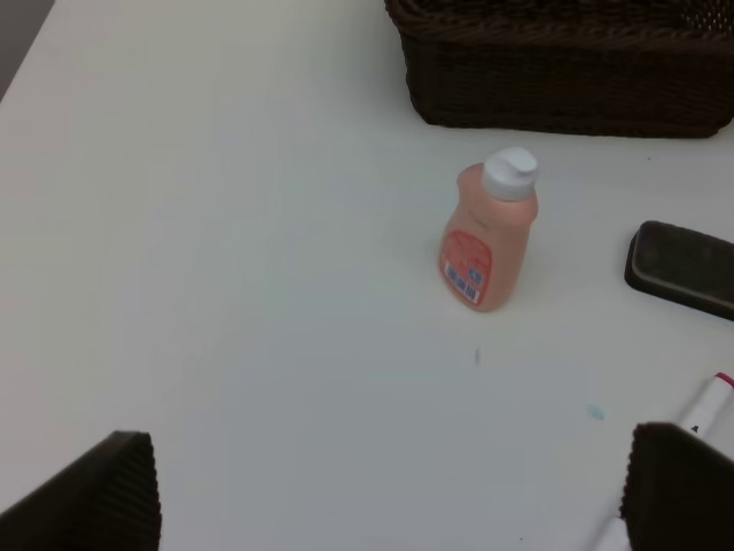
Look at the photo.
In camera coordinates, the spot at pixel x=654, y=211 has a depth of 48.6 cm.
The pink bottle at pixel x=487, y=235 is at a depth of 36.6 cm.
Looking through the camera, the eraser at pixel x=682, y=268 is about 43.6 cm away.
